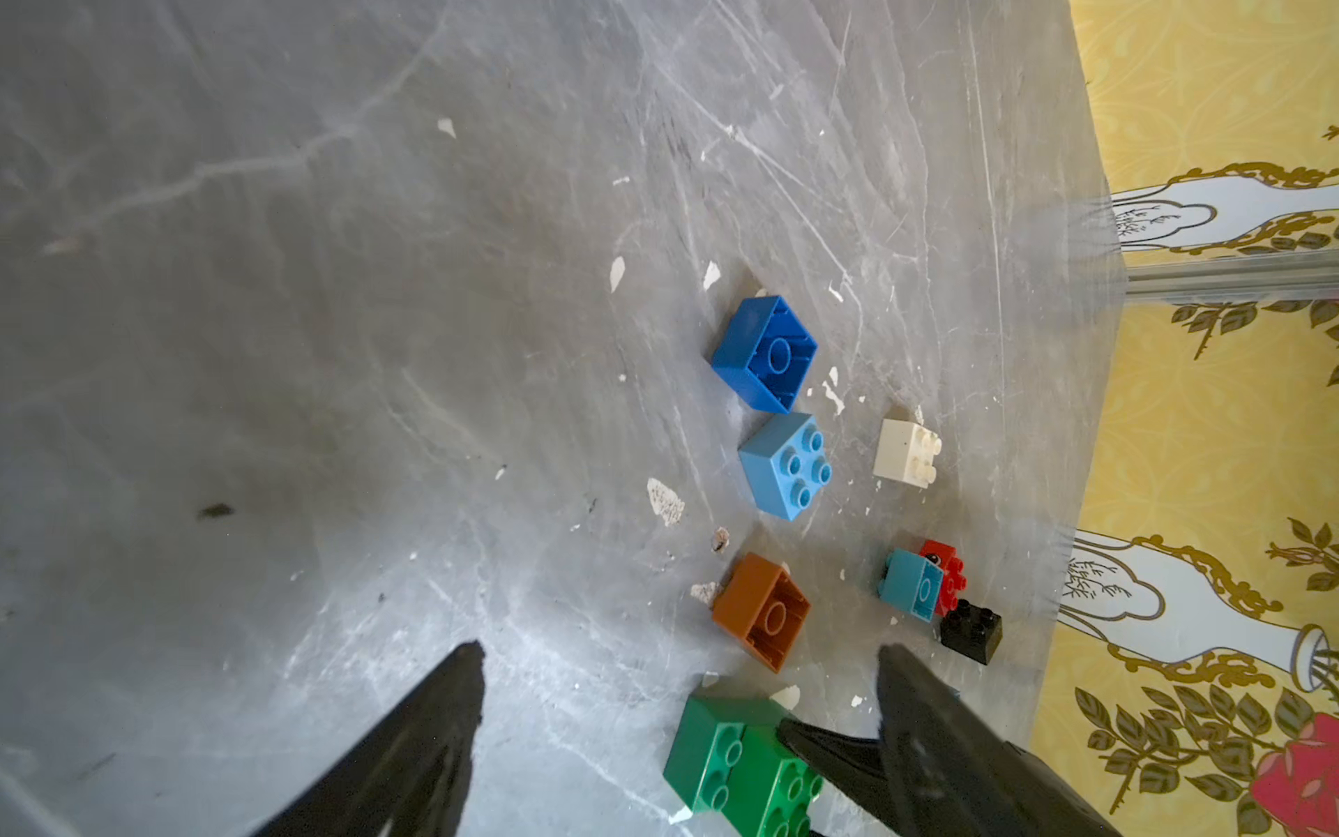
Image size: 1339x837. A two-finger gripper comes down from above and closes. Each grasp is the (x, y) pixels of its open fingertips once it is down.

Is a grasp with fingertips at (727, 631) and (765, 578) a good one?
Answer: No

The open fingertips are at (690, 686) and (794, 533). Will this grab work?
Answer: Yes

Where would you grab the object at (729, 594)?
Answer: [[713, 663], [776, 547]]

